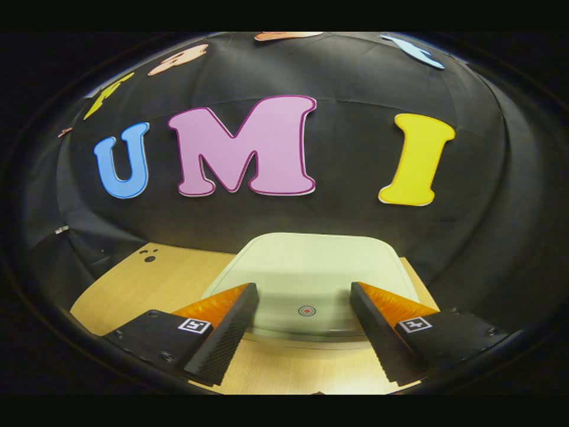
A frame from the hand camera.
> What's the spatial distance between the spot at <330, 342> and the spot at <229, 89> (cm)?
approximately 51.7 cm
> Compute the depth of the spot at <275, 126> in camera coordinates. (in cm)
approximately 36.2 cm
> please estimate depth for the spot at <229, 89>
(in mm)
approximately 322 mm
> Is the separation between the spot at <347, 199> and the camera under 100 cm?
yes
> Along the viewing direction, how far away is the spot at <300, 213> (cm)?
approximately 49.6 cm
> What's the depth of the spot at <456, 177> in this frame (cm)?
approximately 34.5 cm
